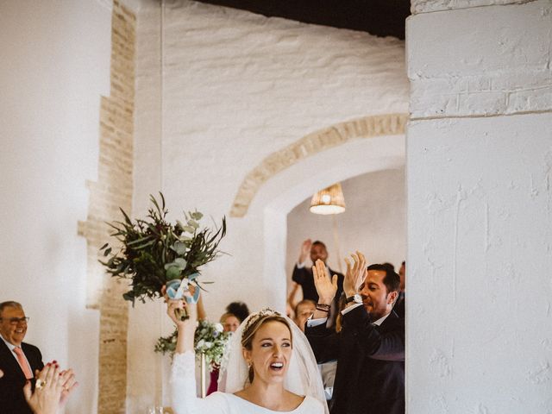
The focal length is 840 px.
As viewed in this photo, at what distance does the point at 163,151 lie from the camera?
8281 millimetres

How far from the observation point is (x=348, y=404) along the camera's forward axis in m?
4.20

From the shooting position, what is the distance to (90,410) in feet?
24.8

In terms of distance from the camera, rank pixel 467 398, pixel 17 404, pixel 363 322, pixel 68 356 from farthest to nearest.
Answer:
1. pixel 68 356
2. pixel 17 404
3. pixel 363 322
4. pixel 467 398

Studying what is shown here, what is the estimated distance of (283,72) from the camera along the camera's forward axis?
319 inches

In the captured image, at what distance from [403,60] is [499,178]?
530cm

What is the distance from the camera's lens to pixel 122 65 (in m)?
8.35

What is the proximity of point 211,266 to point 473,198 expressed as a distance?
17.9 ft

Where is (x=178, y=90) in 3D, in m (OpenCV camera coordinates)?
(-0.96, -1.15, 8.34)

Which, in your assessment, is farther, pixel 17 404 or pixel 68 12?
pixel 68 12

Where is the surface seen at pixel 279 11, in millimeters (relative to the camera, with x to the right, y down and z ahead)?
(37, -1868, 8070)

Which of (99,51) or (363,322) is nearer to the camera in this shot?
(363,322)

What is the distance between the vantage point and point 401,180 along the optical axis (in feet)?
37.0

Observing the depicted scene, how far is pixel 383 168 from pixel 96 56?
295 cm

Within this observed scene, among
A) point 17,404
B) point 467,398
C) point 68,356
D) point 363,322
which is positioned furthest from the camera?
point 68,356

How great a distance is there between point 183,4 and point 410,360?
21.4 feet

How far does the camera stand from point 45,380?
3.10 meters

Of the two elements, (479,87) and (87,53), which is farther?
(87,53)

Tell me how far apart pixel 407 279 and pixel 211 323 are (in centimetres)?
449

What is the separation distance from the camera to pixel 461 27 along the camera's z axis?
8.93 feet

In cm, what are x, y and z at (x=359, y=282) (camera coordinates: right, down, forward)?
(37, 34, 375)

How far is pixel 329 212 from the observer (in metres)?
8.45

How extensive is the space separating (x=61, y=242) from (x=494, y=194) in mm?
5277
